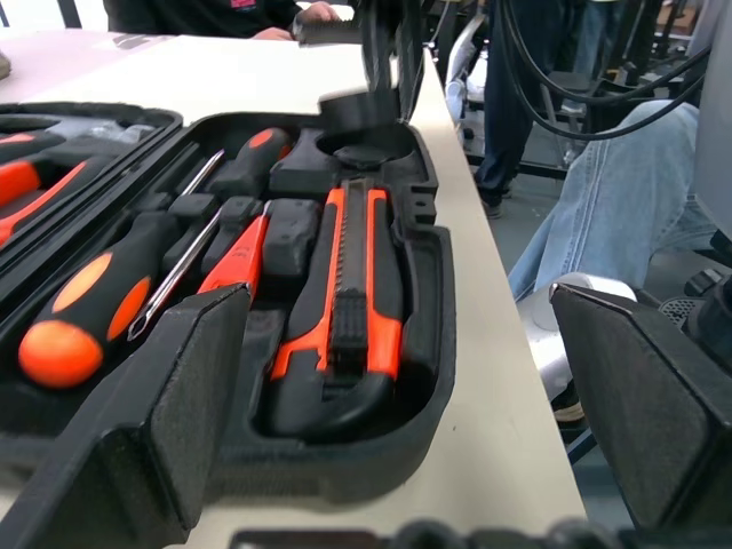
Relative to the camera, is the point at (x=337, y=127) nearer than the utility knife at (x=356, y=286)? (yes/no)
No
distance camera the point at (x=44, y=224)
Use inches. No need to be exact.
Approx. 7 in
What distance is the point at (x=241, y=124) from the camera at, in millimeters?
Approx. 291 mm
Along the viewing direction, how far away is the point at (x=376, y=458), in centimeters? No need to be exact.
Approx. 10 cm
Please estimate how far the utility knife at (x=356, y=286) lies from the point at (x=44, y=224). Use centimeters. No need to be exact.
Approx. 13 cm
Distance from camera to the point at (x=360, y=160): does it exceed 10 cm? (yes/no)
Yes
